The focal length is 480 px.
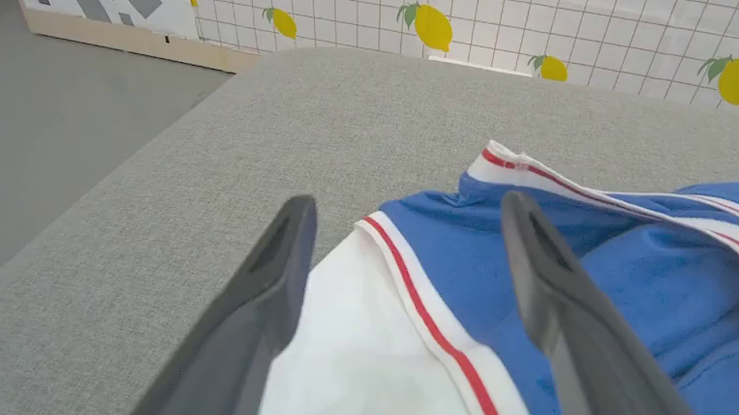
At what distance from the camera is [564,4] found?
0.80m

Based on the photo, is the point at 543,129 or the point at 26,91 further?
the point at 26,91

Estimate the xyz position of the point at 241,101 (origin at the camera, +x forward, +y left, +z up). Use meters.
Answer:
(0.414, 0.111, 0.093)

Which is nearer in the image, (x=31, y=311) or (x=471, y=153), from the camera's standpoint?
(x=31, y=311)

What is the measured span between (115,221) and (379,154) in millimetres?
175

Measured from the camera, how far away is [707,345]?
210mm

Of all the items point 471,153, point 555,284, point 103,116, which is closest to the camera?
point 555,284

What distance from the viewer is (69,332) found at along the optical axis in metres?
0.24

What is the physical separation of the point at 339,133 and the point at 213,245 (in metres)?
0.13

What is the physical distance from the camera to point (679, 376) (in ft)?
0.68

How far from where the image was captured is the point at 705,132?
36.9 centimetres

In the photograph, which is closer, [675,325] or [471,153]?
[675,325]

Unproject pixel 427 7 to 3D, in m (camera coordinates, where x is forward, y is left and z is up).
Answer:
(0.878, -0.109, 0.382)

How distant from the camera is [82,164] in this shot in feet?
2.87

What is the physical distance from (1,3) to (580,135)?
68.48 inches

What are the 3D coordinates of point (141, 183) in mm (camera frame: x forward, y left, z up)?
(330, 155, 17)

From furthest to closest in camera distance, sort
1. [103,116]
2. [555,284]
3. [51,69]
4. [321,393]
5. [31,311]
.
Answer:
[51,69], [103,116], [31,311], [321,393], [555,284]

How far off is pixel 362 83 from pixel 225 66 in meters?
0.80

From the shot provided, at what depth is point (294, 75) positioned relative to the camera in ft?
1.45

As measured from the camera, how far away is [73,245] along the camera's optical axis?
28.9 centimetres

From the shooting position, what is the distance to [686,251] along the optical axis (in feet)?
0.72

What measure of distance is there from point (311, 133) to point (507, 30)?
639 millimetres

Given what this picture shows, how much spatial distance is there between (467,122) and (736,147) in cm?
21.0
